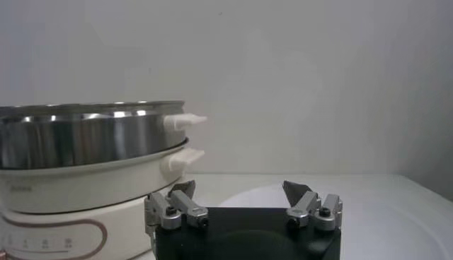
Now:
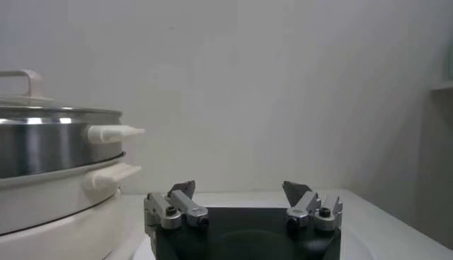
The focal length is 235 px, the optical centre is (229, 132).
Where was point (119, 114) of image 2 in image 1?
[183, 103]
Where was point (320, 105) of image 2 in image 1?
[376, 87]
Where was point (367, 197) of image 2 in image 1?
[425, 183]
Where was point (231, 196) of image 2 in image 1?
[279, 178]
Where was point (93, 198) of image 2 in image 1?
[168, 178]
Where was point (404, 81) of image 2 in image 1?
out of view
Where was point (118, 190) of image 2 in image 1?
[183, 171]
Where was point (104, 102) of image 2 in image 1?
[160, 89]
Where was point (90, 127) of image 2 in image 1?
[165, 117]
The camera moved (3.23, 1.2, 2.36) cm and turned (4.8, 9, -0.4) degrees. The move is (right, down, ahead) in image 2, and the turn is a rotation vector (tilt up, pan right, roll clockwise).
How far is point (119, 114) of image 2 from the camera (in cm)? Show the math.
Same point in image 1: (183, 103)
Lens distortion: small
With the camera's turn undone = (183, 103) rotated by (-4.8, -9, 0.4) degrees = (144, 122)
Shift in x = 144 - 119 = 25 px
Pixels from centre = 144 - 229 = -85 px
Depth = (focal length * move right - pixels from centre * move ahead) / shift = (235 * 3.23 - (-85) * 2.36) / 25 = (759.05 - (-200.6)) / 25 = 959.65 / 25 = 38.4 cm
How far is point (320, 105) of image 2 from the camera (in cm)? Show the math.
Same point in image 1: (376, 87)
Lens distortion: small
With the camera's turn undone = (376, 87) rotated by (-4.8, -9, 0.4) degrees = (328, 111)
Shift in x = 328 - 320 = 8 px, too small to triangulate
Estimated depth ≈ 67.1 cm
